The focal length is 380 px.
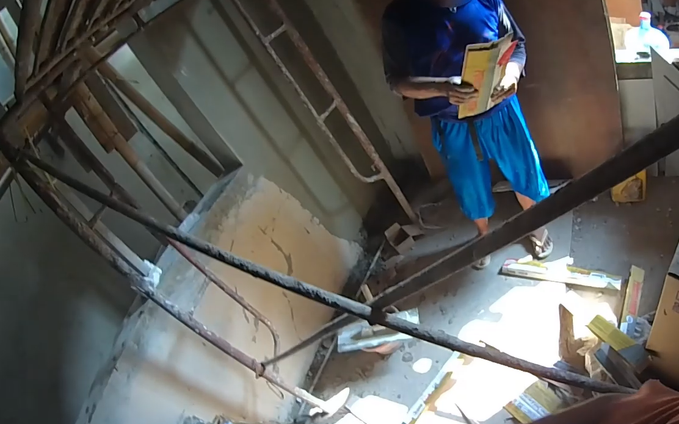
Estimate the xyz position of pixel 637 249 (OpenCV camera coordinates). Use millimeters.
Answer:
(1346, 138, 1314)

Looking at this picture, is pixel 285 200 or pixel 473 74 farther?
pixel 285 200

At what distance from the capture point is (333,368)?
181.2 cm

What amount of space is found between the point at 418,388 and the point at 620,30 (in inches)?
116.07

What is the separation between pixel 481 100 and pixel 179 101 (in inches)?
47.17

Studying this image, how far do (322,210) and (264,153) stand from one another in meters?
0.464

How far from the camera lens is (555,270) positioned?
1483mm

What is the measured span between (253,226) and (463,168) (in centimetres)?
94.9

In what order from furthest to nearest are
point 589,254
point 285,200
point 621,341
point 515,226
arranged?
1. point 285,200
2. point 589,254
3. point 621,341
4. point 515,226

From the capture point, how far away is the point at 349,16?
181.5cm

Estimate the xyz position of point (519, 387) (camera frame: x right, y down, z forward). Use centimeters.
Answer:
(68.8, 68.7, 123.3)

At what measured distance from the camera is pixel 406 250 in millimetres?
2075

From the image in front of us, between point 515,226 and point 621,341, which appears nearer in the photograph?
point 515,226

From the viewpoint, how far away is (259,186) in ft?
5.665

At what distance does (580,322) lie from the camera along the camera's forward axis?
49.97 inches

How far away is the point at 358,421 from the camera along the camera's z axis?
59.23 inches

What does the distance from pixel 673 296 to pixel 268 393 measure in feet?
5.466

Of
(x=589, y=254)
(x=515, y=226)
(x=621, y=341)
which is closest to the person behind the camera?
(x=515, y=226)

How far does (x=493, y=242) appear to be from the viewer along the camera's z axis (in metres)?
0.336

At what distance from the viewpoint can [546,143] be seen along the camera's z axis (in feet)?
5.786

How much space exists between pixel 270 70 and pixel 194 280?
0.951 m

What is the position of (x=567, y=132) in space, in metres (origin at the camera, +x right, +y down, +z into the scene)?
(1.114, -0.434, 1.606)
